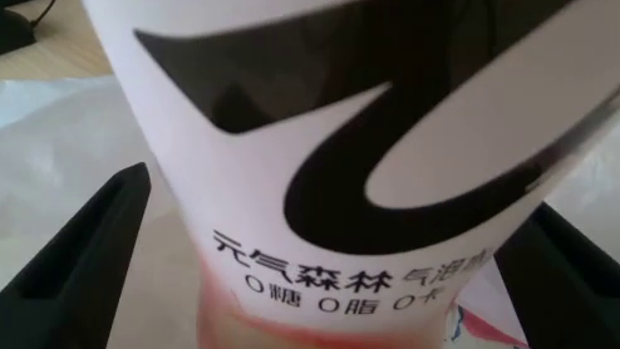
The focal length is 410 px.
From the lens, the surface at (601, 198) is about 15.1 cm away.
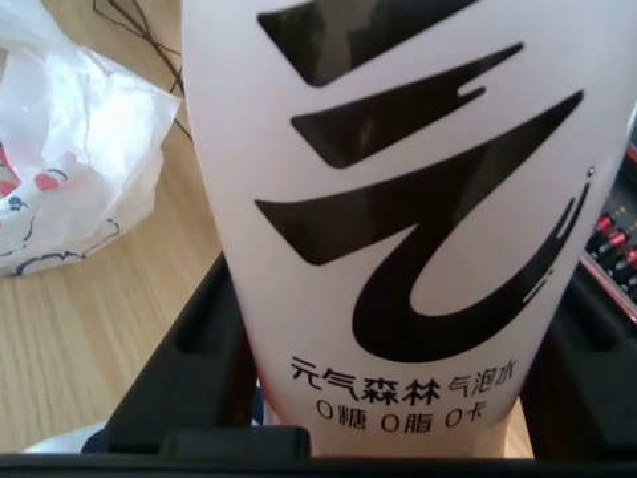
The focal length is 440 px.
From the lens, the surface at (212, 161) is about 6.3 cm away.
